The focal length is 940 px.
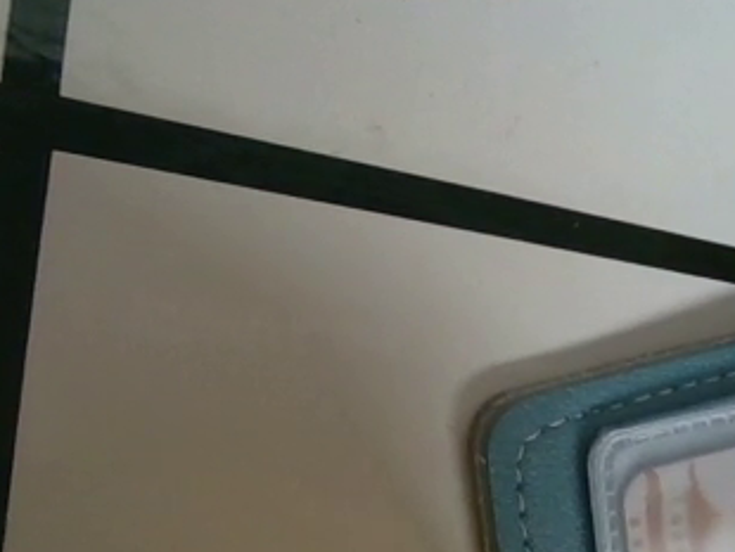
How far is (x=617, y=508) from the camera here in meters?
0.09

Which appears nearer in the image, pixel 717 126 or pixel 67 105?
pixel 67 105

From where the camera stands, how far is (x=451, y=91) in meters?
0.09

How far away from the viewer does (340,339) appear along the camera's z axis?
0.272 feet

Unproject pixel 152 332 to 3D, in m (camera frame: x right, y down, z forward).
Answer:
(-0.017, 0.005, 0.077)

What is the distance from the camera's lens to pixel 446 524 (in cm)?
8.8

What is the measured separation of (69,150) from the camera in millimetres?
74

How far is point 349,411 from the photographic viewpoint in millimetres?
84

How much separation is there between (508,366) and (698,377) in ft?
0.07

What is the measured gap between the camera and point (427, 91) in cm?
8.5

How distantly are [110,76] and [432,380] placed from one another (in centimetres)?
3.7

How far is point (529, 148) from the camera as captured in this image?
89 mm

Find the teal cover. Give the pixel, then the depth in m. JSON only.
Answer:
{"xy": [546, 503], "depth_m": 0.087}

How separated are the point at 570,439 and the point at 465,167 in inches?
1.08

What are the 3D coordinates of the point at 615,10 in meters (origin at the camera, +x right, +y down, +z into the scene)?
(0.024, -0.026, 0.092)

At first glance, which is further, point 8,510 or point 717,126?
point 717,126
